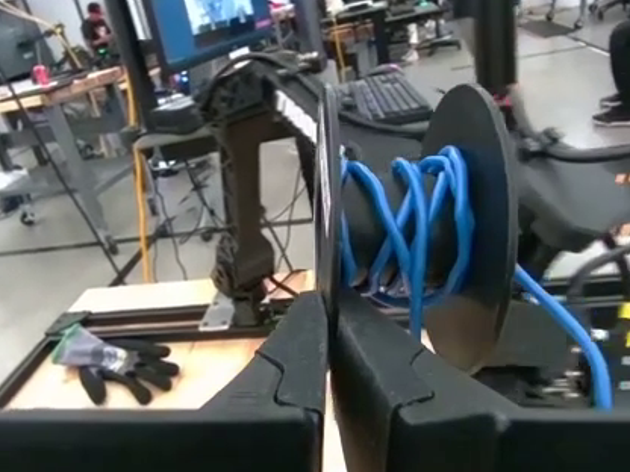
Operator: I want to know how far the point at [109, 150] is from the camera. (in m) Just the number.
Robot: 3.294
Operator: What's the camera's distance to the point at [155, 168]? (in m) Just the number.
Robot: 1.233
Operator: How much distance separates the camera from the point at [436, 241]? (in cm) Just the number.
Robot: 13.4
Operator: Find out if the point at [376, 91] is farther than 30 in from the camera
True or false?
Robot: true
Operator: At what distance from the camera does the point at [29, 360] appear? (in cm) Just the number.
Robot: 77.0
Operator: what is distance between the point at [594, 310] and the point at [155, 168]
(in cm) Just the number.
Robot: 99.9
